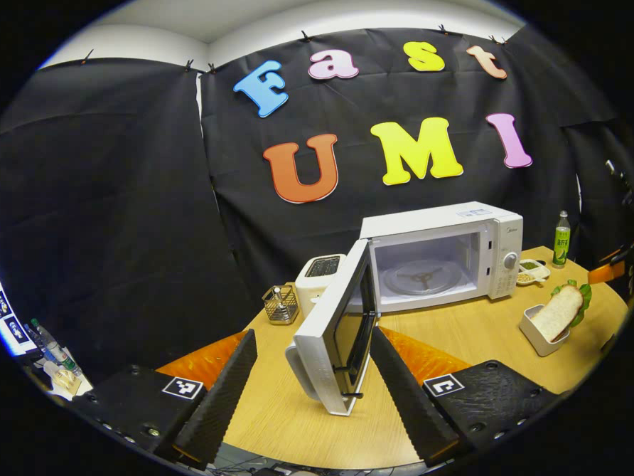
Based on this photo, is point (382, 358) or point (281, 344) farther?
point (281, 344)

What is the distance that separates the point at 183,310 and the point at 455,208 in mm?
1018

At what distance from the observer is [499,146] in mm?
654

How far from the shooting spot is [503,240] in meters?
0.384

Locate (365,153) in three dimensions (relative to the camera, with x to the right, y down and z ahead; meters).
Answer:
(0.190, -0.373, 0.815)

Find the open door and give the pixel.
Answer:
(337, 331)

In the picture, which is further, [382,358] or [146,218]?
[146,218]

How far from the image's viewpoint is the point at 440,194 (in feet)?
2.619

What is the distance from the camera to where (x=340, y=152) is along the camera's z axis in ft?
2.716

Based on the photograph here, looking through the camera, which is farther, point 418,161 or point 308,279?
point 418,161

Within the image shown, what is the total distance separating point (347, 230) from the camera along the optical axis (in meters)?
0.882

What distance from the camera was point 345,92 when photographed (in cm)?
76.2

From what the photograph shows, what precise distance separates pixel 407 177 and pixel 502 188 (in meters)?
0.452

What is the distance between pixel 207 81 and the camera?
78.9cm

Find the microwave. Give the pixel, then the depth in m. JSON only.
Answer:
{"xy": [443, 253], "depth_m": 0.660}

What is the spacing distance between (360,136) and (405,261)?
56.4 centimetres

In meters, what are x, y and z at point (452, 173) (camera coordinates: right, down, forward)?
(0.547, -0.295, 0.768)

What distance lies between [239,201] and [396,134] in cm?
71.1

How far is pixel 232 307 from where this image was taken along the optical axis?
894 millimetres
